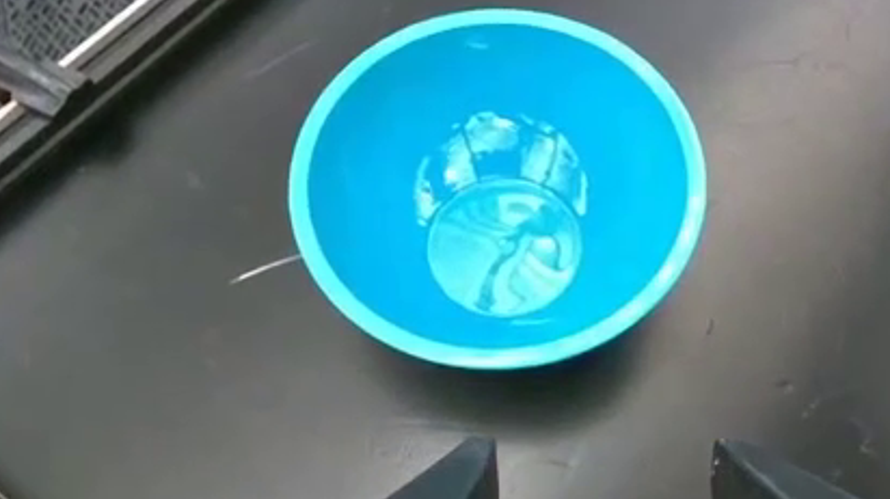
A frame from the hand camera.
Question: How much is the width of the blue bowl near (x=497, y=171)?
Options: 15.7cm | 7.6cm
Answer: 15.7cm

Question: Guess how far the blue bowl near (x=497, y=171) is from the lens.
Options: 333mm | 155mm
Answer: 333mm

